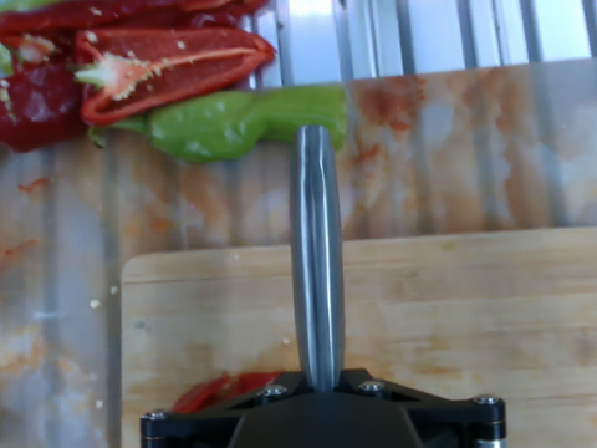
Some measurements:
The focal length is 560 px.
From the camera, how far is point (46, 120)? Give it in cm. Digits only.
35.2
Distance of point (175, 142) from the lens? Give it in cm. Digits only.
34.9
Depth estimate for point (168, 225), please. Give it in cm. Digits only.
36.7
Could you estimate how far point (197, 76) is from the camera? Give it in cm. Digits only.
35.8
